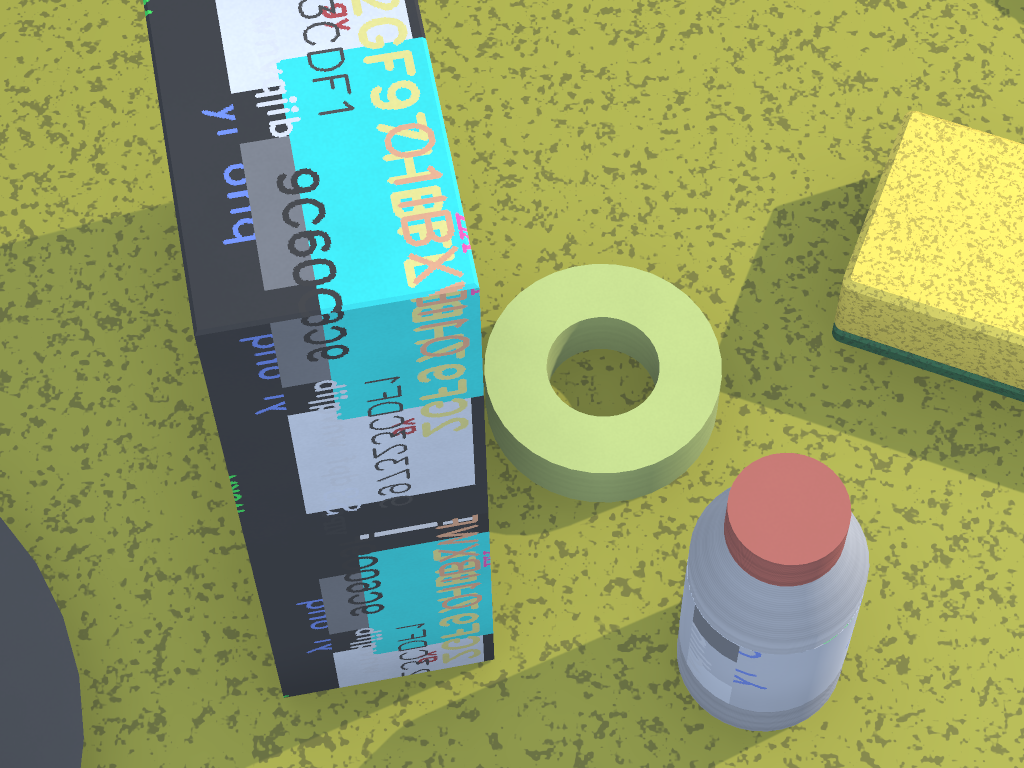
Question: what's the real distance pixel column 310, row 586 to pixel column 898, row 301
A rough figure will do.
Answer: ~8 inches.

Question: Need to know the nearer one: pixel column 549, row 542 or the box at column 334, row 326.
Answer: The box at column 334, row 326.

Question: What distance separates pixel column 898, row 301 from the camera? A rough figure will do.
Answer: ~28 inches.

